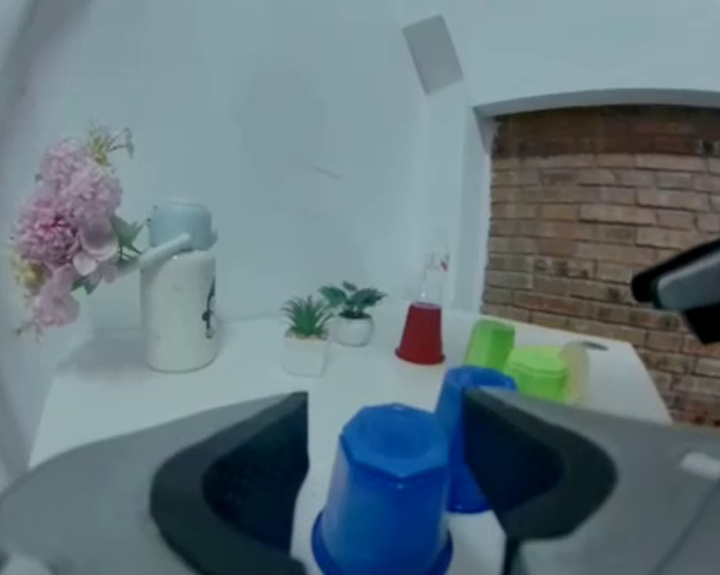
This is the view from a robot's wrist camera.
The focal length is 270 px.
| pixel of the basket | no basket in this image |
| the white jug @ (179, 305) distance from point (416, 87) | 0.88m |
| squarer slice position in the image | not in this picture |
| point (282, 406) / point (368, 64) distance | 0.78m |
